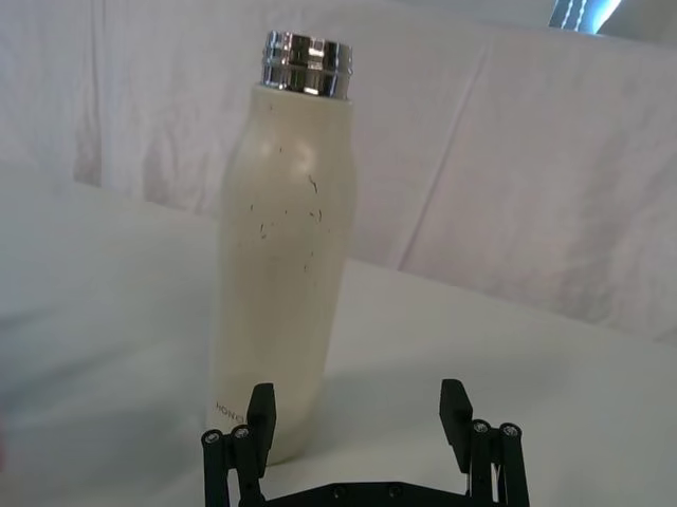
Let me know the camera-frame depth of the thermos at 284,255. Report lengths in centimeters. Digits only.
18.4
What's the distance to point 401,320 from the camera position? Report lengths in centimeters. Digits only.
42.7
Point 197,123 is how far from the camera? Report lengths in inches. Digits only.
24.0
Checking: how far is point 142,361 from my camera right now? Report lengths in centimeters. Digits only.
30.3
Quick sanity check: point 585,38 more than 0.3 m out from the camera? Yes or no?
yes
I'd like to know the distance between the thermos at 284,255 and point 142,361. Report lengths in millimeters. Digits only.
185
